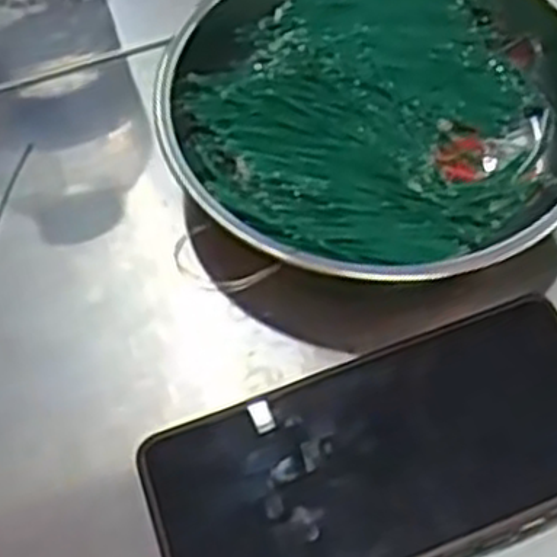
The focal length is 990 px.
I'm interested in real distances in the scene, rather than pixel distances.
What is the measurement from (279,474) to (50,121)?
30.9cm

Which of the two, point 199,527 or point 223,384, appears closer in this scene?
point 199,527

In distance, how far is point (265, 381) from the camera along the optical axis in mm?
382

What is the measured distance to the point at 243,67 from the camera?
1.453ft

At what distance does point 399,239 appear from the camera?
0.396 metres

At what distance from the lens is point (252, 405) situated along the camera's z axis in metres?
0.366

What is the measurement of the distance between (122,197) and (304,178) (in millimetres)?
292

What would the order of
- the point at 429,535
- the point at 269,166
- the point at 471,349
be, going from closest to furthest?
the point at 429,535 < the point at 471,349 < the point at 269,166

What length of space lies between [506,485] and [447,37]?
8.36 inches

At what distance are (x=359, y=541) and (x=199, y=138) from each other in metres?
0.181

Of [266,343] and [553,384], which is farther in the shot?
[266,343]

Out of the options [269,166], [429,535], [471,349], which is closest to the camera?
[429,535]

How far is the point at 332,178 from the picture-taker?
0.403m

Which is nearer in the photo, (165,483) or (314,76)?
(165,483)

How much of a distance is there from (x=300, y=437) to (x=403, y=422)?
3.7 cm

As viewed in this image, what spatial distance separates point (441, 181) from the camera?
41.7 centimetres

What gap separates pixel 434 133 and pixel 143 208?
0.293 m

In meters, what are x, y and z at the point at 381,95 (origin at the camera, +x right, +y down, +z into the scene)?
(0.045, -0.080, 0.426)

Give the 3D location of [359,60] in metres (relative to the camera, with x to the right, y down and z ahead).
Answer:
(0.036, -0.096, 0.434)

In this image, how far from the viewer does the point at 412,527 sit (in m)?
0.337

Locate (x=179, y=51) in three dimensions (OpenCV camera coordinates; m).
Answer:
(-0.043, -0.099, 0.433)

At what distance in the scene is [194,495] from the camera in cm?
35.4

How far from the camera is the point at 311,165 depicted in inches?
16.03
